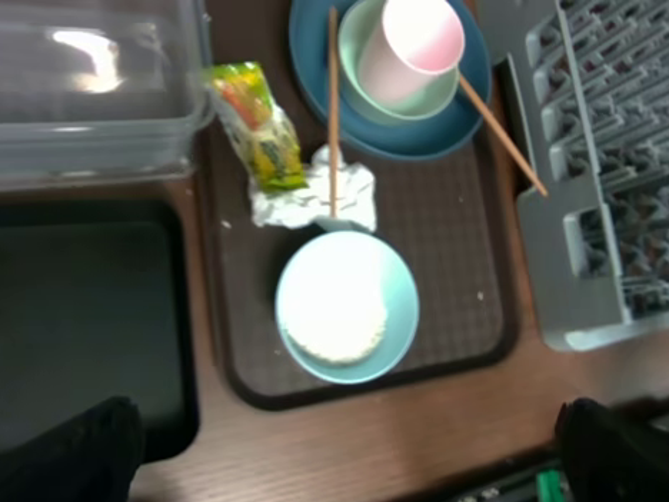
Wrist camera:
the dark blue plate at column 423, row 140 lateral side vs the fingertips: Right
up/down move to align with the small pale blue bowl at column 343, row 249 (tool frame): 9.3 cm down
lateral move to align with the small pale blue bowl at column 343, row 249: 0.5 cm to the left
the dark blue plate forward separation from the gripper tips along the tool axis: 37.1 cm
